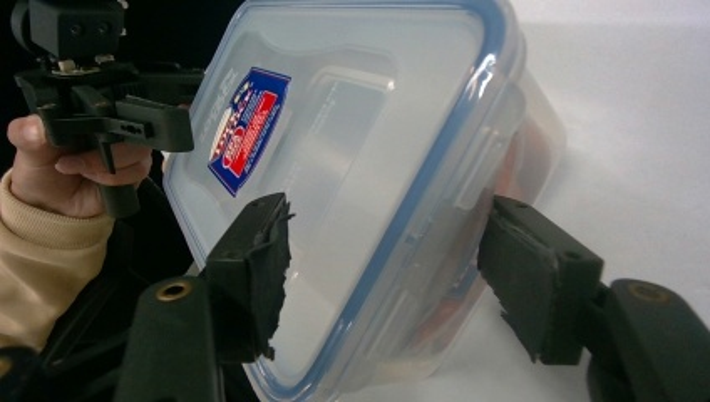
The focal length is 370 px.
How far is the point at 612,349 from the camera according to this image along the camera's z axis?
0.062 m

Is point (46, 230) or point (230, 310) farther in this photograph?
point (46, 230)

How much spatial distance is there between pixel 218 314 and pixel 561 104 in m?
0.152

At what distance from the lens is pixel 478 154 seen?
0.322 feet

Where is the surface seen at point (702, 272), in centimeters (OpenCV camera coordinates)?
(10.2, 2.1, 10.6)

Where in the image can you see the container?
[360, 109]

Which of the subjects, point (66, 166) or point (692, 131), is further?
point (66, 166)

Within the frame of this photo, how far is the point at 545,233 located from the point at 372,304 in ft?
0.173

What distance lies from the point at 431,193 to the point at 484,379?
0.079 meters

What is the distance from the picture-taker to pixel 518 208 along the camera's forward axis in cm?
8.9

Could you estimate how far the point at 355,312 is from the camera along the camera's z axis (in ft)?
0.352

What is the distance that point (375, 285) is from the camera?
105 mm

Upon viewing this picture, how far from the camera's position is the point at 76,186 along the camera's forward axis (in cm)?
28.3

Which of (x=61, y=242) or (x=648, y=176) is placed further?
(x=61, y=242)

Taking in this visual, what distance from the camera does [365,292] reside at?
106 mm

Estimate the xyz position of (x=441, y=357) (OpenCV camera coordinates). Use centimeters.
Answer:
(3.5, 6.3, 14.5)

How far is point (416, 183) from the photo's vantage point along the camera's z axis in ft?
0.336

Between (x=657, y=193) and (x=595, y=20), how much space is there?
0.083 meters
